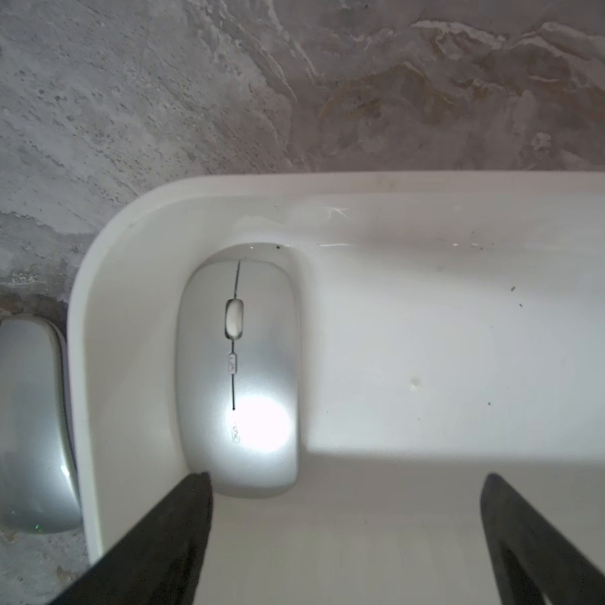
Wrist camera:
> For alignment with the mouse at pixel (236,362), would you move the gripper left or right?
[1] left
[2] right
1
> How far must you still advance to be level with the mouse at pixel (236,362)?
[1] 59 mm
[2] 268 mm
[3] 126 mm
1
